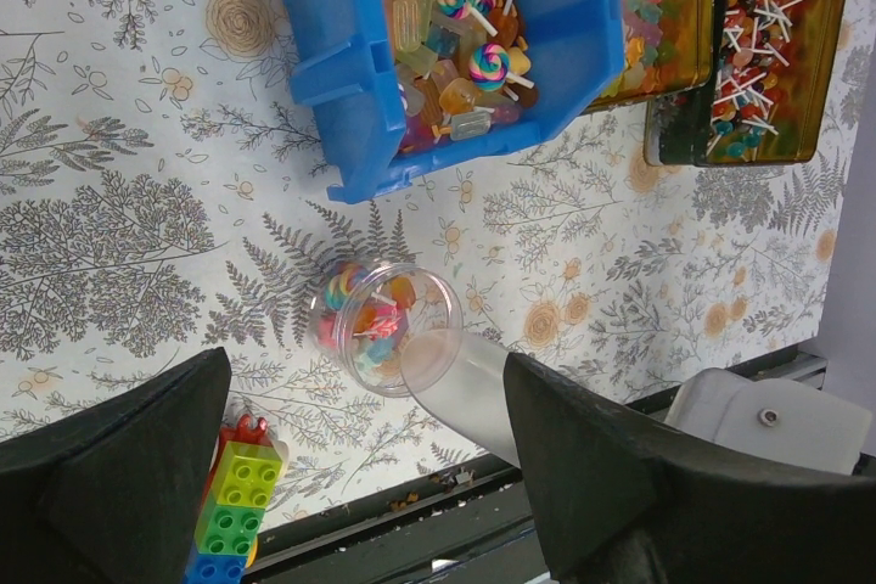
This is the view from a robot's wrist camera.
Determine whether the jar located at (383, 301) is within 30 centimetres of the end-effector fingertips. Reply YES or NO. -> YES
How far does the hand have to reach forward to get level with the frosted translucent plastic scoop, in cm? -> 9.2
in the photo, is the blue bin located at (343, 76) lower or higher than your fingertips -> higher
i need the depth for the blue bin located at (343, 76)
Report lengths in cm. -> 24.3
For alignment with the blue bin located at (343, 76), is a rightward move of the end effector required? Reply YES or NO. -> NO
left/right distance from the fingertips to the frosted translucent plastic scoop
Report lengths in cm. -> right: 5.1
